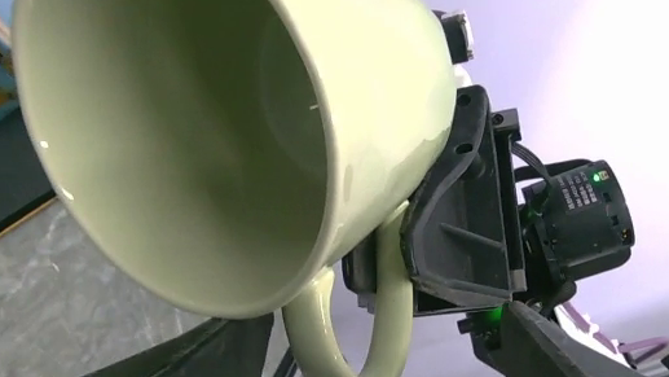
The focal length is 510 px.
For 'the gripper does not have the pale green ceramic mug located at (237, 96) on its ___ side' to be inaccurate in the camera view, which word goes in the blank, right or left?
left
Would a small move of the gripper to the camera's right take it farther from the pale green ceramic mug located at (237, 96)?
yes
